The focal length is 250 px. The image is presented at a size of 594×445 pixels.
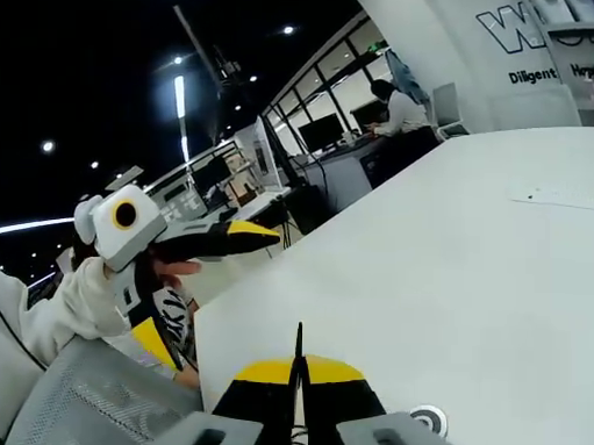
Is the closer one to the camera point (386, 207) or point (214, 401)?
point (214, 401)

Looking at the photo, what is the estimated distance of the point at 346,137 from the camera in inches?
88.39

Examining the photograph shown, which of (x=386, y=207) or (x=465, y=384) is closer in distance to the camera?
(x=465, y=384)

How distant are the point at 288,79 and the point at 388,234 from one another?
5.000 metres

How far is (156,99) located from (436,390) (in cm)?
406.3

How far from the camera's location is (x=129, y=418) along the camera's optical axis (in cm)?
15.5

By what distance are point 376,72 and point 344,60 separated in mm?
638

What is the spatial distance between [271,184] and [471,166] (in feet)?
2.064

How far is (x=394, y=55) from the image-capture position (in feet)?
6.275

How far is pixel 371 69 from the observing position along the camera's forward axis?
10.362 feet

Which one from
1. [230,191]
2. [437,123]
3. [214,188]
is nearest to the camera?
[437,123]

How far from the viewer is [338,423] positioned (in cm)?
5.0

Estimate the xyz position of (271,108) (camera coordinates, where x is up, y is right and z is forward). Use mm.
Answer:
(2762, -599, 5494)

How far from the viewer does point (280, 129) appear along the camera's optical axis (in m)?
5.464

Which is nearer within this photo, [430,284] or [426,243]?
[430,284]

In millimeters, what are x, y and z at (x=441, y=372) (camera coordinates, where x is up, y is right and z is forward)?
(-128, 128, 159)

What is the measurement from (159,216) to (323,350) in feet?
0.770

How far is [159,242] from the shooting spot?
8.81 inches

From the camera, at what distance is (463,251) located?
0.284 m

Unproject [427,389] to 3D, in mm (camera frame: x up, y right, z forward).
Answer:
(-139, 112, 151)

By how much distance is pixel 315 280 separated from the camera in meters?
0.418

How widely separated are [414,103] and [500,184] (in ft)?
5.999

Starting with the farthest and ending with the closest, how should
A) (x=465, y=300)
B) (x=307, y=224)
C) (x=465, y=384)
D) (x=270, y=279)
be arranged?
1. (x=307, y=224)
2. (x=270, y=279)
3. (x=465, y=300)
4. (x=465, y=384)
